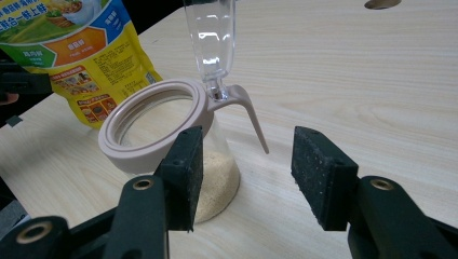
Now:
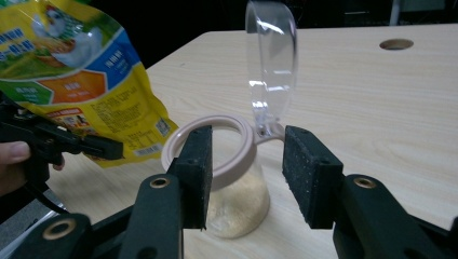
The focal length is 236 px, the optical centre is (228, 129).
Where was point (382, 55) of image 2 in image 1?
[367, 15]
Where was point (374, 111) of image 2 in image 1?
[357, 74]
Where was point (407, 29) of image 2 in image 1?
out of view
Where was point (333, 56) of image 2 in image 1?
[314, 20]
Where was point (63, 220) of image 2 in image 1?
on the gripper
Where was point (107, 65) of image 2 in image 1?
moved
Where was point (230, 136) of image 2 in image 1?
[185, 105]
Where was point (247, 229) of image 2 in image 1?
[213, 212]
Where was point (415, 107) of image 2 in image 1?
[402, 66]
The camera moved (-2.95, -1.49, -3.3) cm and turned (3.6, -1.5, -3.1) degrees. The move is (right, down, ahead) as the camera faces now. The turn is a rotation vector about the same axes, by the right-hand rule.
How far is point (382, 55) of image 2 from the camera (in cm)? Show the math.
Same point in image 1: (367, 15)
Lens distortion: small
Corrected for the turn = (367, 15) rotated by (-3.6, 1.5, 3.1) degrees = (377, 39)
Parallax in y = 39 - 55 = -16 px
Pixels from centre = 39 - 129 = -90 px
Depth = (focal length · move down - pixels from centre · move ahead) / parallax = (236 · (-1.49) - (-90) · (-3.3)) / (-16) = (-351.64 - 297) / (-16) = -648.64 / (-16) = 40.5 cm
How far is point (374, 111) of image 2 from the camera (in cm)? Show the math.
Same point in image 1: (357, 74)
Lens distortion: small
Corrected for the turn = (357, 74) rotated by (-3.6, 1.5, 3.1) degrees = (366, 96)
Parallax in y = 96 - 111 = -15 px
Pixels from centre = 96 - 129 = -33 px
Depth = (focal length · move down - pixels from centre · move ahead) / parallax = (236 · (-1.49) - (-33) · (-3.3)) / (-15) = (-351.64 - 108.9) / (-15) = -460.54 / (-15) = 30.7 cm
